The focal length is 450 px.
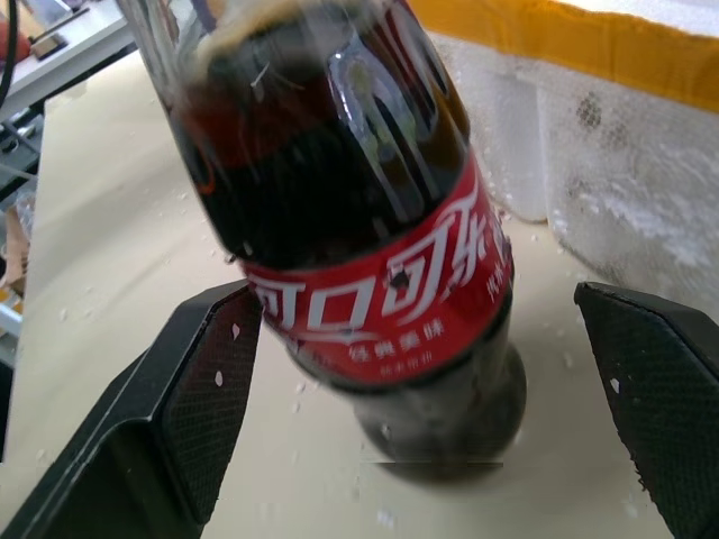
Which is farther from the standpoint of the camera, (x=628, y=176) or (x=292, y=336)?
(x=628, y=176)

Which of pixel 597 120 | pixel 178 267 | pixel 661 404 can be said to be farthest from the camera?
pixel 178 267

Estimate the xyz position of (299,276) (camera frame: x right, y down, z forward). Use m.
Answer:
(-0.009, 0.001, 0.074)

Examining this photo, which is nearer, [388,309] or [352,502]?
[388,309]

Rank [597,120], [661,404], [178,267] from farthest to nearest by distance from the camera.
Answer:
1. [178,267]
2. [597,120]
3. [661,404]

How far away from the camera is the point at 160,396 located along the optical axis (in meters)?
0.06

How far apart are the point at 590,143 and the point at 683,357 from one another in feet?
0.26

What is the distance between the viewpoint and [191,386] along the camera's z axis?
6.5cm

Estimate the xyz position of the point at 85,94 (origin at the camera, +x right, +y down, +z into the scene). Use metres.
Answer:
(-0.333, -0.216, 0.543)

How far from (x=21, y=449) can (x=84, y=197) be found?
0.707ft

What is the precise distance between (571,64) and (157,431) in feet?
0.42

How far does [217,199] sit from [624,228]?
121 mm

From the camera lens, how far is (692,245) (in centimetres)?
11.8

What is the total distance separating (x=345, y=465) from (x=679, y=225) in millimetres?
124

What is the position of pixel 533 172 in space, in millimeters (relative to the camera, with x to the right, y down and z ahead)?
(69, -37, 170)

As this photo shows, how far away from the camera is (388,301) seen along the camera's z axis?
7.7cm

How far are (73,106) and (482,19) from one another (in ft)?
1.84

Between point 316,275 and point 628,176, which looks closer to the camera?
point 316,275

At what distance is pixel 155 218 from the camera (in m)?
0.29

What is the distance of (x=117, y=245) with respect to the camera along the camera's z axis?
0.29 metres

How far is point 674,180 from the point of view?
10.8 cm

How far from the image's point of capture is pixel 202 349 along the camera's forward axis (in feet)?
0.23

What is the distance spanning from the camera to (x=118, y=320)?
24.2 cm
